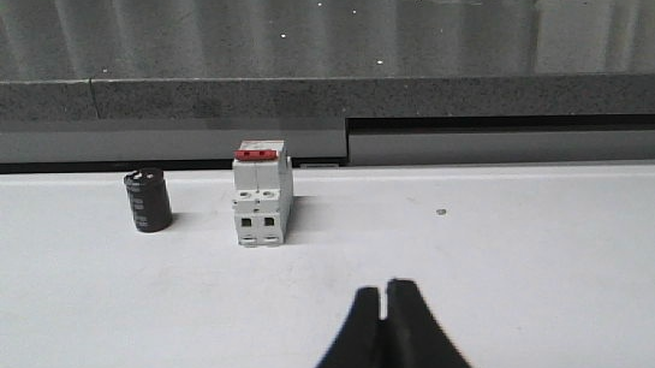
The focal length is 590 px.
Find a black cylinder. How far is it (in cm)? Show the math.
Position in the image: (146, 184)
Edge pixels: (141, 169), (155, 231)
Apparent size = sqrt((155 - 141)**2 + (231 - 169)**2) = 64 px
Real size ~ 5.2 cm
Depth = focal length * real size / apparent size = 590 * 5.2 / 64 = 47.9 cm
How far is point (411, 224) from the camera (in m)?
0.494
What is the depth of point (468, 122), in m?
0.589
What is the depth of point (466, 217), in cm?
50.4
